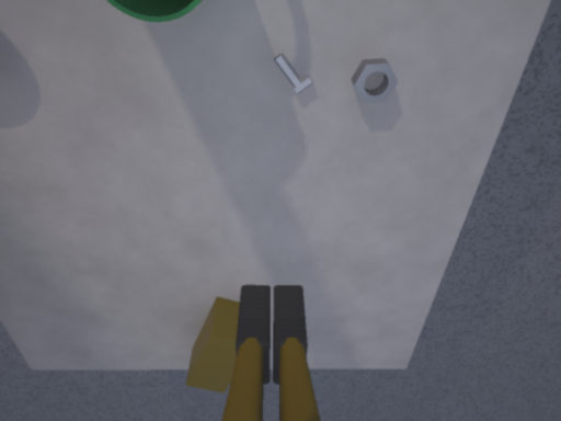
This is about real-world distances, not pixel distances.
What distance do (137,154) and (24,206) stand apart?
5.72 inches

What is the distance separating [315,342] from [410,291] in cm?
15.9

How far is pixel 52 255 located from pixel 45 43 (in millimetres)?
244

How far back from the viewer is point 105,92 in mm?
334

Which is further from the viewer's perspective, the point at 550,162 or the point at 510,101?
the point at 550,162

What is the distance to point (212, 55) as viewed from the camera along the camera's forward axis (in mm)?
318

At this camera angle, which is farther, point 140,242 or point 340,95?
point 140,242

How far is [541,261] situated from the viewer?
4.529 feet

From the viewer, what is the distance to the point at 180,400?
1882 mm

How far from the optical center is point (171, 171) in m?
0.381

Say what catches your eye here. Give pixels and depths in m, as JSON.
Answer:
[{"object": "nut", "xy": [379, 90], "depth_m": 0.329}, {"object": "block", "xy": [215, 348], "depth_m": 0.458}, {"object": "hex key", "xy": [293, 74], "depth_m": 0.320}]

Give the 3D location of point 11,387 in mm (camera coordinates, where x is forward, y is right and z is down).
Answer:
(1779, -1264, 831)

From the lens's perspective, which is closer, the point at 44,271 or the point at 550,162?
the point at 44,271

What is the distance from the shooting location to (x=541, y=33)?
0.928 m

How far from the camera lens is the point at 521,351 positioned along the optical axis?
5.595 ft

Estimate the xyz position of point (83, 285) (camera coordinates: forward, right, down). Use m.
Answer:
(0.472, -0.245, 0.094)

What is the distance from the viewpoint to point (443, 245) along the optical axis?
44.7 cm

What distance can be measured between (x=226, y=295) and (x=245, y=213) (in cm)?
13.5
